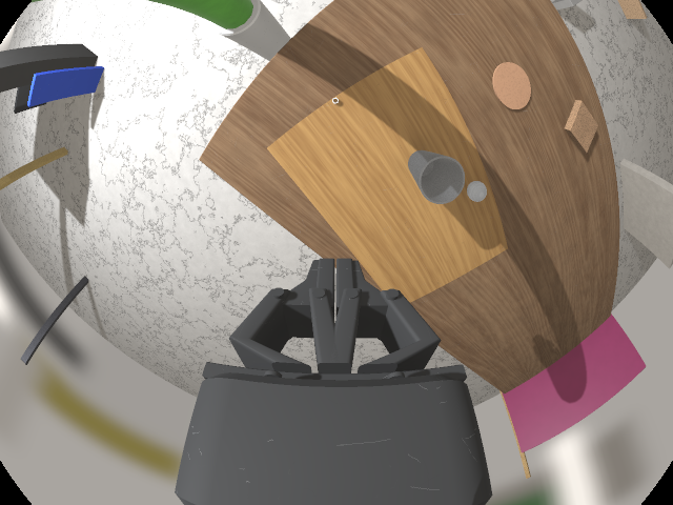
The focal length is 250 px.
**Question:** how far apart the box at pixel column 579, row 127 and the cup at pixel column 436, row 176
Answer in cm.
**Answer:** 39.6 centimetres

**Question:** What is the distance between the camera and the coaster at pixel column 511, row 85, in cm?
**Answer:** 29.6 centimetres

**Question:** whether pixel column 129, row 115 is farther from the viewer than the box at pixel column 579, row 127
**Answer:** yes

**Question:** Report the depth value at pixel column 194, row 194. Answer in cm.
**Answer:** 134.2 centimetres

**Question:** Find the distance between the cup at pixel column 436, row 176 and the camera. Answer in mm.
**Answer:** 384 millimetres

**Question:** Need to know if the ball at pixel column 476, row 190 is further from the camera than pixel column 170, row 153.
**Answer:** no

